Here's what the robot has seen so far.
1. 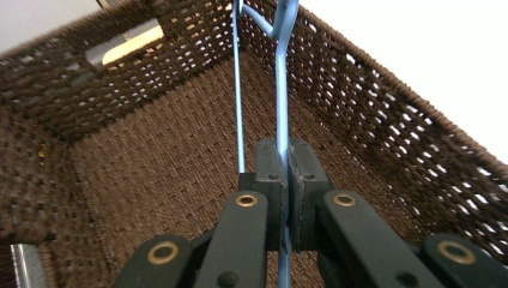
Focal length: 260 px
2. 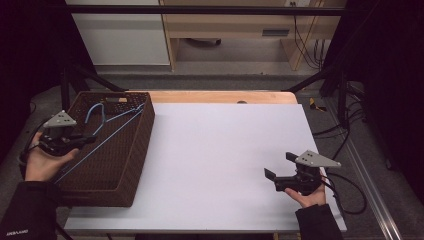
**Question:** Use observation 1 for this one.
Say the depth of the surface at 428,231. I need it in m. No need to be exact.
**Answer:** Approximately 0.22 m

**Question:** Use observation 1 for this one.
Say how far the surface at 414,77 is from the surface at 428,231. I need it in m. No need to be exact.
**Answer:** Approximately 0.19 m

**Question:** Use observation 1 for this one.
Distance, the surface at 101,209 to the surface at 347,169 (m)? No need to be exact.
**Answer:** Approximately 0.26 m

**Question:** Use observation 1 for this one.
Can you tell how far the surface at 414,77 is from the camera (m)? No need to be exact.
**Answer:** Approximately 0.31 m

